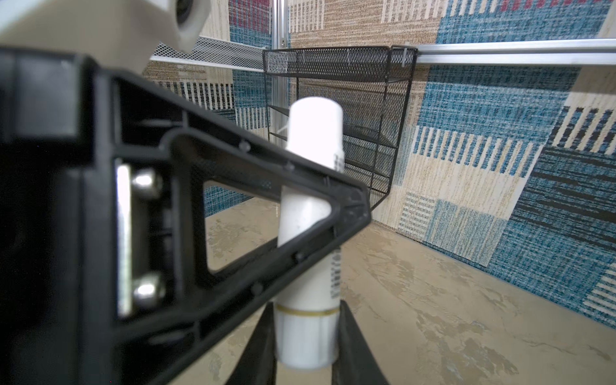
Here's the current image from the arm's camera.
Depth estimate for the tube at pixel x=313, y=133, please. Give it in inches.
3.3
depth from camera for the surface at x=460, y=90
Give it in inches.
17.4
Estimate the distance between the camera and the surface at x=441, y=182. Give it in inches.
20.1
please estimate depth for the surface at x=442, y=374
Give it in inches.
11.6
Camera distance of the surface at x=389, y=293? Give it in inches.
16.0
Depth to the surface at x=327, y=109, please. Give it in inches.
3.3
